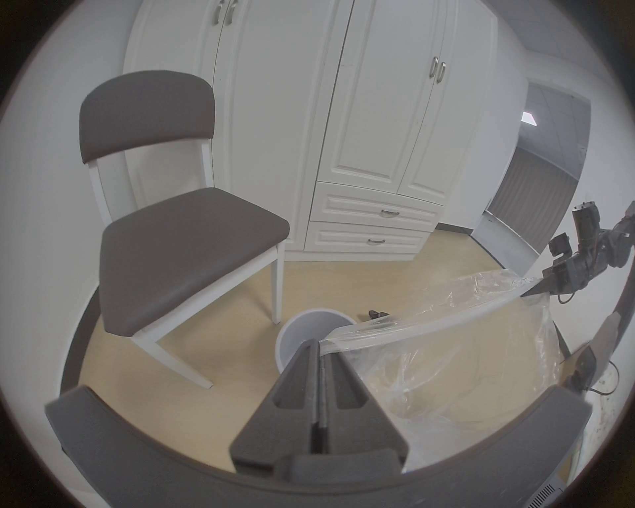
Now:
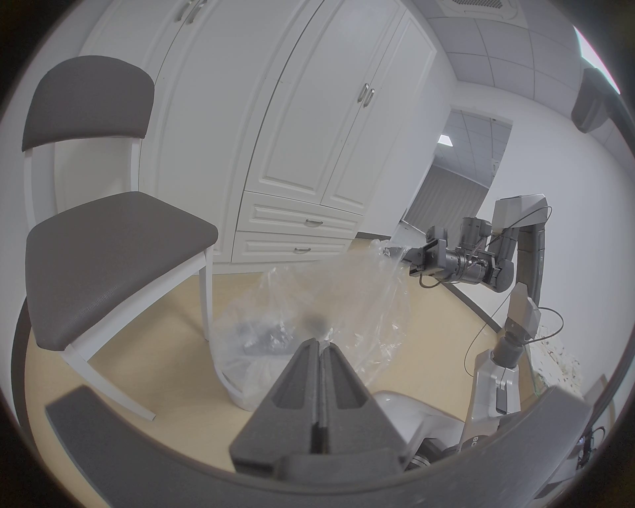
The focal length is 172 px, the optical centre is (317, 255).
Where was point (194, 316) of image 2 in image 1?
[265, 300]
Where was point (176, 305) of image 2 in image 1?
[249, 287]
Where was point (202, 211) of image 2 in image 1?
[276, 203]
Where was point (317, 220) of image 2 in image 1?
[393, 211]
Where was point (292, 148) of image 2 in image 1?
[364, 134]
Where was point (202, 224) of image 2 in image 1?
[274, 219]
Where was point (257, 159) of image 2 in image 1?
[328, 149]
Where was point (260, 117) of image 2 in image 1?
[327, 105]
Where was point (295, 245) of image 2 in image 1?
[369, 236]
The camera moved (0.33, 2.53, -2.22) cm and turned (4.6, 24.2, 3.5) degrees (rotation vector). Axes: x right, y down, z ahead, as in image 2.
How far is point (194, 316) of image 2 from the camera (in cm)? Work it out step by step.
In image 1: (265, 300)
Lens distortion: too large to triangulate
Estimated depth ≈ 56.4 cm
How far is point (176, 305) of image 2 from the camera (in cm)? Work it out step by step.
In image 1: (249, 287)
Lens distortion: too large to triangulate
Estimated depth ≈ 56.0 cm
